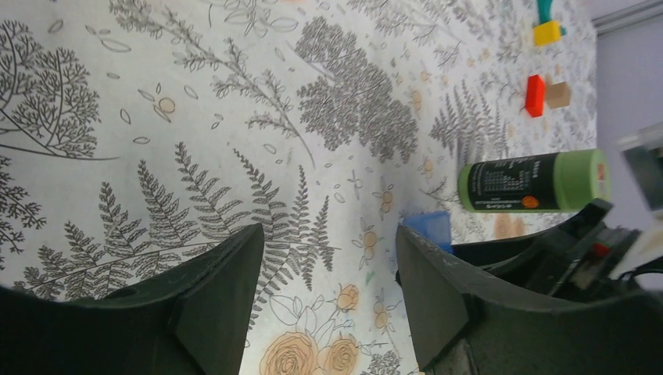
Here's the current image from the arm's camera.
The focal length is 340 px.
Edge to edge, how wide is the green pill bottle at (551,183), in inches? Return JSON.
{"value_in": 1.8}
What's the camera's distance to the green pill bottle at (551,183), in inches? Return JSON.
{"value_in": 10.3}
